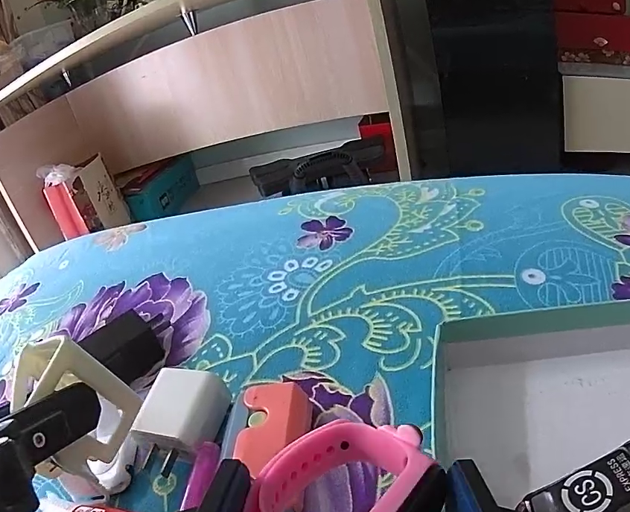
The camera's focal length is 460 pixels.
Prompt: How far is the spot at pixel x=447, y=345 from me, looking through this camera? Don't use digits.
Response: Two hundred six millimetres

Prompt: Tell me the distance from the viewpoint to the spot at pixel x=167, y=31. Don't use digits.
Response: One thousand four hundred ninety-nine millimetres

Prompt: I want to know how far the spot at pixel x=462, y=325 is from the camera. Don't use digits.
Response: Two hundred millimetres

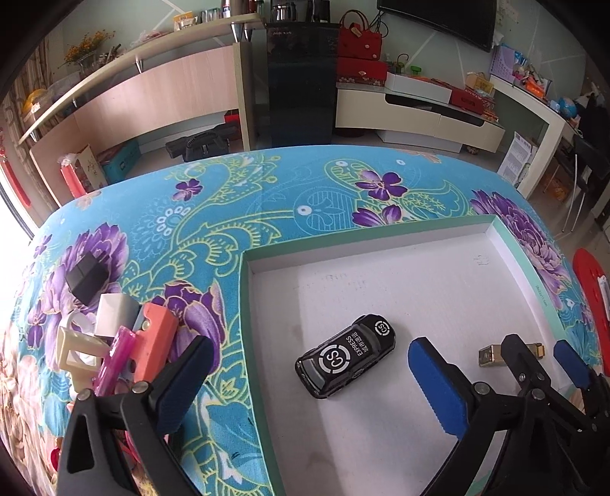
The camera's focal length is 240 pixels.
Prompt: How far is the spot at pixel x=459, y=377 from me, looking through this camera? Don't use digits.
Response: Sixty-nine millimetres

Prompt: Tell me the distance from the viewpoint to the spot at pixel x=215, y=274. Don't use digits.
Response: One hundred ninety-eight millimetres

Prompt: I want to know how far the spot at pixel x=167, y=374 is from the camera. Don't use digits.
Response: Seventy-one millimetres

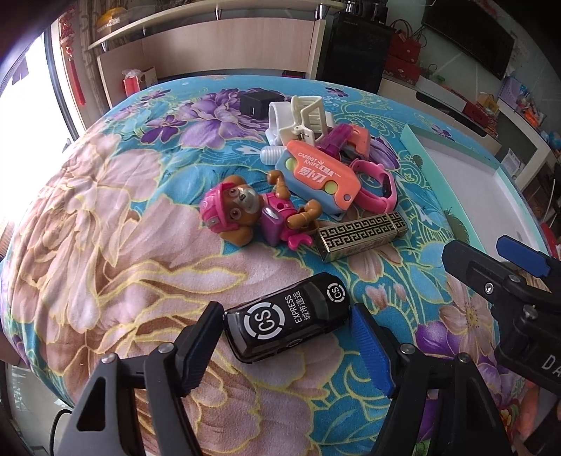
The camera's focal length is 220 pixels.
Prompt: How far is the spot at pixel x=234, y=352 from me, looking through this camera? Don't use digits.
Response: Ninety-eight millimetres

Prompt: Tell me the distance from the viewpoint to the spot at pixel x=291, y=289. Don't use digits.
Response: One hundred five millimetres

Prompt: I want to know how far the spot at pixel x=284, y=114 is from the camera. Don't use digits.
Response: One hundred eighty-one millimetres

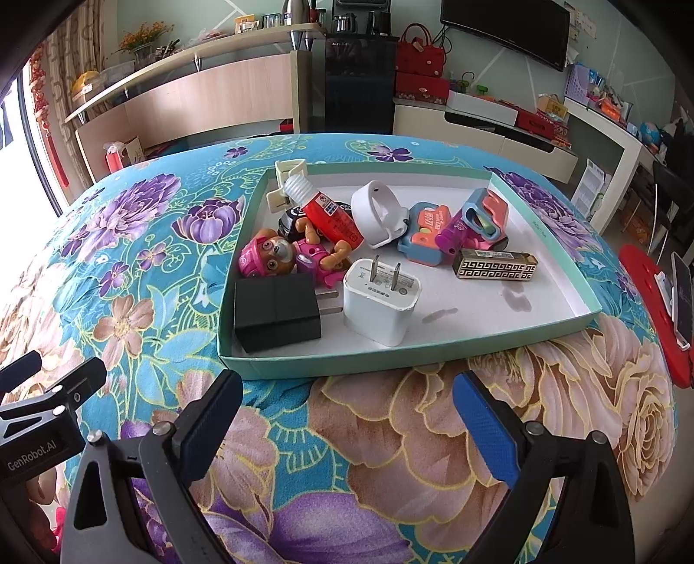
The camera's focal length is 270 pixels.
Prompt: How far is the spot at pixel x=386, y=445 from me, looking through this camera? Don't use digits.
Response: One hundred twenty-seven millimetres

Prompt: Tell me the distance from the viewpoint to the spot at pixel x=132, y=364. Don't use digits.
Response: One hundred forty-six millimetres

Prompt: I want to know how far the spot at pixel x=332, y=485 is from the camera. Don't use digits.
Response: One hundred thirteen millimetres

